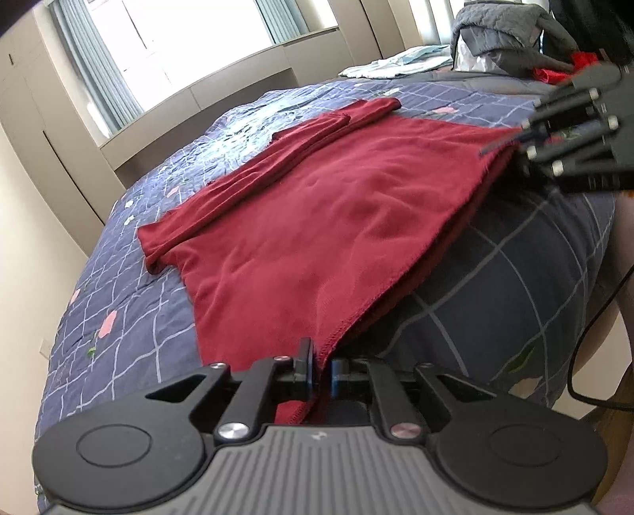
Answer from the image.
> Is the surface at (196, 116) nearer the camera than the surface at (195, 394), or is it the reverse?
the surface at (195, 394)
> Report the depth value at the surface at (248, 102). No need to be exact.
~1.8 metres
> Figure out the depth difference between the surface at (214, 73) and the closer surface at (225, 395)
No need to be exact.
~1.4 metres
